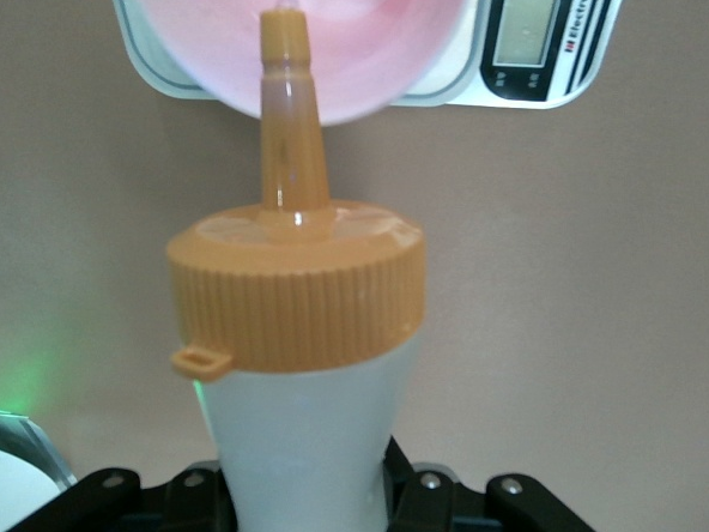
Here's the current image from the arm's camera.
### Tell me the distance from the viewpoint to the surface at (149, 68). Reply in plain English.
The depth at the surface at (149, 68) is 7.8 inches.

### Tell me the distance from the viewpoint to the sauce bottle at (305, 461). Reply in plain English.
The depth at the sauce bottle at (305, 461) is 3.6 inches.

### Tell me the distance from the viewpoint to the ribbed orange plastic cap at (298, 297). Reply in plain English.
The depth at the ribbed orange plastic cap at (298, 297) is 3.3 inches.

### Tell me the distance from the viewpoint to the surface at (323, 41). Reply in plain English.
The depth at the surface at (323, 41) is 7.4 inches.

### Tell me the distance from the viewpoint to the cup at (335, 43). Reply in plain English.
The depth at the cup at (335, 43) is 7.4 inches.

### Tell me the distance from the viewpoint to the surface at (113, 472). Reply in plain English.
The depth at the surface at (113, 472) is 4.3 inches.

